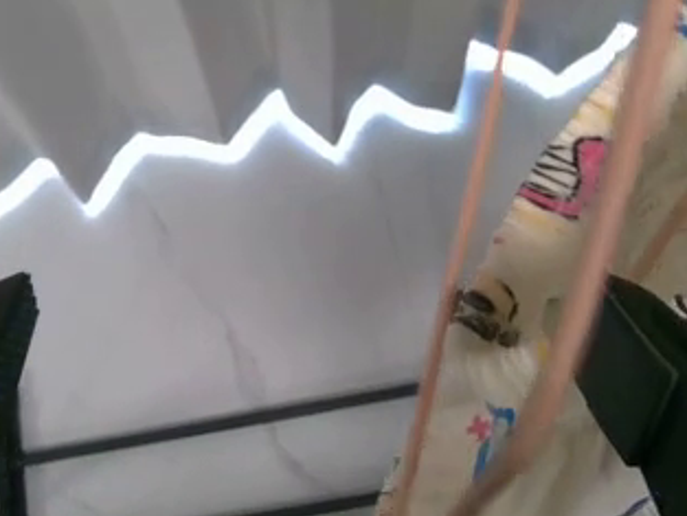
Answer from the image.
**Depth of the spot at (582,66) from the viewer?**
127.8 cm

**The spot at (244,220): more than 80 cm from the lens or not? (Y/N)**
Y

**Estimate, in the real 3D scene, the distance from the spot at (159,236) to the spot at (183,405).**
28.4 cm

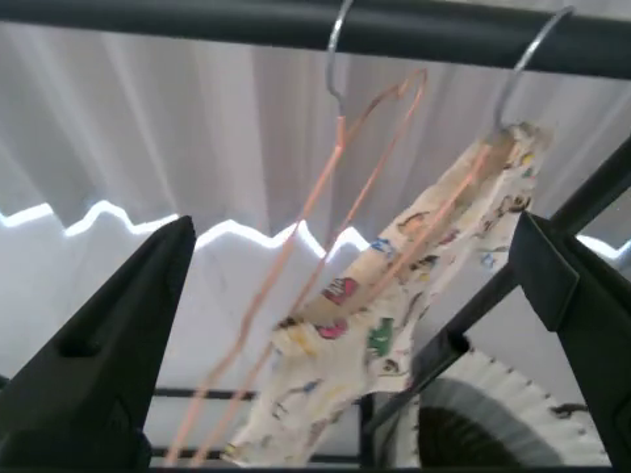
**Depth of the spot at (350,427) from the viewer?**
111.9 cm

**The spot at (34,239): more than 57 cm from the lens or not? (Y/N)**
Y

**Estimate, in the real 3D scene, the distance from the spot at (420,268) to the spot at (530,404).**
66.3 cm

